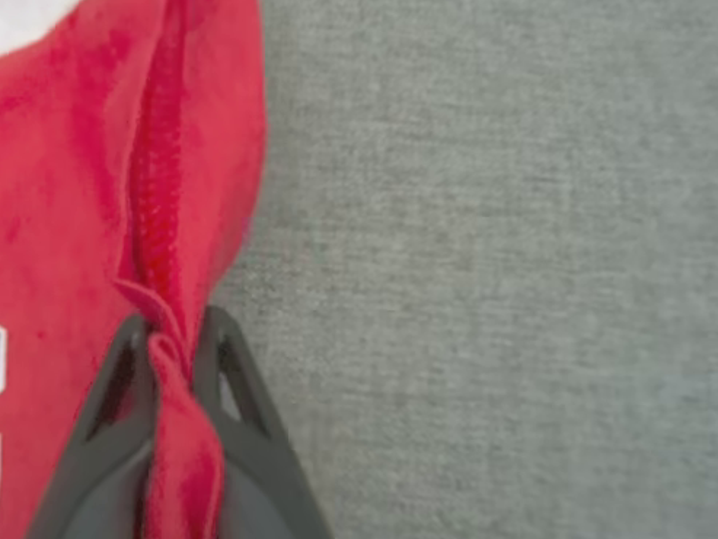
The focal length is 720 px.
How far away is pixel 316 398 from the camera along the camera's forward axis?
0.119 meters

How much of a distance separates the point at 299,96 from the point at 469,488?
3.02 inches

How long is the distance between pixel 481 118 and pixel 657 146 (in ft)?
0.103

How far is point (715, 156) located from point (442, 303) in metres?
0.060

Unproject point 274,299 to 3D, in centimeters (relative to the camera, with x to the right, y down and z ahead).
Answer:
(-1.4, 0.5, 12.4)

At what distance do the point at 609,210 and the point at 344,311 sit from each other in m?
0.051

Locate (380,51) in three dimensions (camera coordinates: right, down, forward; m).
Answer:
(0.004, -0.044, 0.151)

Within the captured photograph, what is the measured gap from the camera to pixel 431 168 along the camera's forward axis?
0.463ft

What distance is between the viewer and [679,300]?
138 millimetres

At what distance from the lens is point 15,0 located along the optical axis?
0.432ft

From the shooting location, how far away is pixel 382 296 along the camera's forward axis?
0.421 feet

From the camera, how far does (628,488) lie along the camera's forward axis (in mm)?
123

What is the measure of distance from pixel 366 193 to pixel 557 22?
0.188 ft

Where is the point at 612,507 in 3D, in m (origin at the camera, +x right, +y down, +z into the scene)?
(0.037, 0.036, 0.121)

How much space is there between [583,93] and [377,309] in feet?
0.202

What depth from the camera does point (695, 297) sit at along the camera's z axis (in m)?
0.139

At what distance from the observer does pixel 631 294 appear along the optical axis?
0.449ft

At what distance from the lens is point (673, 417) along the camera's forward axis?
0.424 feet
